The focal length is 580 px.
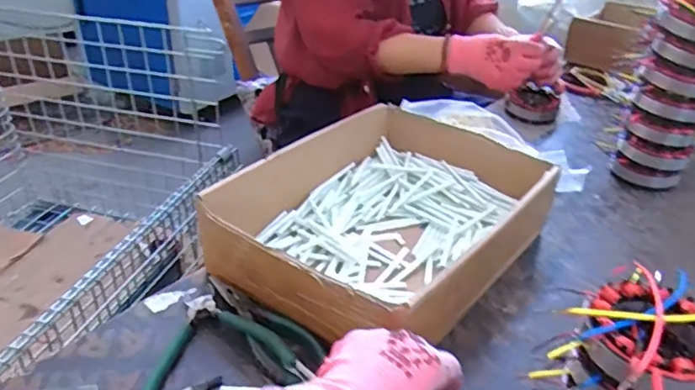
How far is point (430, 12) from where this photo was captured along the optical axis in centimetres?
103.8

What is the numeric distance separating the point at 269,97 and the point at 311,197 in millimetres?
551

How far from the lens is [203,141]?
130.8 cm

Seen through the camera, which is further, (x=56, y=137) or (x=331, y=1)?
(x=56, y=137)

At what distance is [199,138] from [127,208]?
31.9 centimetres

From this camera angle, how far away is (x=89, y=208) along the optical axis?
149.0 centimetres

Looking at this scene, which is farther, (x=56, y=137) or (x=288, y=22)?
(x=56, y=137)

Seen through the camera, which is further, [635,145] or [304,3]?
[304,3]

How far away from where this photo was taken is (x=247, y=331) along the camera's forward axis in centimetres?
49.9

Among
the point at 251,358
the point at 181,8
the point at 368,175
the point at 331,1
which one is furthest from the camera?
the point at 181,8

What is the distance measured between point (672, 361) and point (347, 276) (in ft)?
0.977

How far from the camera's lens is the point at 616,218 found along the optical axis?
2.336ft

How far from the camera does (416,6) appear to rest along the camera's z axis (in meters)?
1.001

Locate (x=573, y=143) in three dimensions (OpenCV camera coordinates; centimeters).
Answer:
(33.9, -7.8, 87.4)

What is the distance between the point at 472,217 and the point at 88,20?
92.1 centimetres

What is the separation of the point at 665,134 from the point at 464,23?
47.3cm

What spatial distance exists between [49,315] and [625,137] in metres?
0.808

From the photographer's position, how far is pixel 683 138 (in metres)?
0.715

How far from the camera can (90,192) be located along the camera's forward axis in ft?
4.875

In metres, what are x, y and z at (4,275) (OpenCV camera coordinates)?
(-0.729, 0.171, 1.241)

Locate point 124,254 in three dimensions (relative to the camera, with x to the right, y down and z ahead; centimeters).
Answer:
(-35.8, 9.5, 93.5)

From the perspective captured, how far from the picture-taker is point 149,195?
1443mm

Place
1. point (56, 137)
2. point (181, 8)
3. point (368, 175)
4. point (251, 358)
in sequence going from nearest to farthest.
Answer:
point (251, 358)
point (368, 175)
point (56, 137)
point (181, 8)
